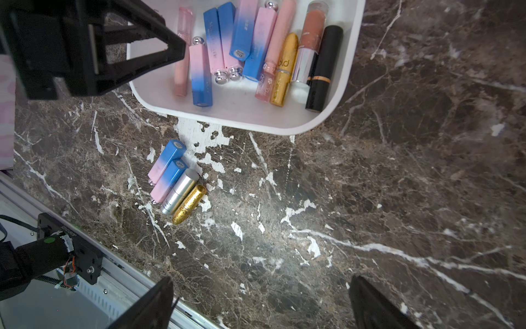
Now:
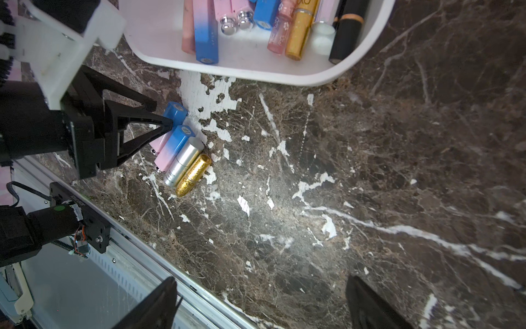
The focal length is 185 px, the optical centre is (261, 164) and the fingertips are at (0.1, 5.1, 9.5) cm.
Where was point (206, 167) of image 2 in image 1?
[202, 196]
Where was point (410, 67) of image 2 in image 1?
[369, 115]
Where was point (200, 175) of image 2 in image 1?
[196, 204]
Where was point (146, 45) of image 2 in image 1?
[149, 94]
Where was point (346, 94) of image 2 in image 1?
[321, 135]
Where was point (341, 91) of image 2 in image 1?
[317, 132]
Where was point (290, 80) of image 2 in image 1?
[277, 131]
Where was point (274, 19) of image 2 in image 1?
[259, 76]
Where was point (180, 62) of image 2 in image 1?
[180, 112]
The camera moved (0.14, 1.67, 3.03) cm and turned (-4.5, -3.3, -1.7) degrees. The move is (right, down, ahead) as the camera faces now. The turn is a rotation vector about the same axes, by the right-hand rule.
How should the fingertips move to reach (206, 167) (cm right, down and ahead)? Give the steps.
In image 1: (202, 196)
Lens distortion: small, but non-square pixels can throw off triangulation
Depth ≈ 24.7 cm
Right of the camera = (x - centre x) * depth / focal length = (206 - 261) * 24.7 / 185 = -7.3 cm
Down from the camera = (y - centre y) * depth / focal length = (167 - 164) * 24.7 / 185 = 0.4 cm
From the fingertips = (right, down, depth) - fingertips = (-7.3, 0.4, 24.7) - (0.1, 5.1, 9.5) = (-7.4, -4.7, 15.2) cm
Between the fingers? no
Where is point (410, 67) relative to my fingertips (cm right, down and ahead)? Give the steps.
In image 1: (369, 115)
Lens distortion: small, but non-square pixels can throw off triangulation
Depth ≈ 16.0 cm
Right of the camera ≈ 13.0 cm
Down from the camera ≈ -7.9 cm
From the fingertips = (right, down, depth) - fingertips = (13.0, -7.9, 16.0) - (0.1, 5.1, 9.5) = (12.9, -13.0, 6.5) cm
Between the fingers? no
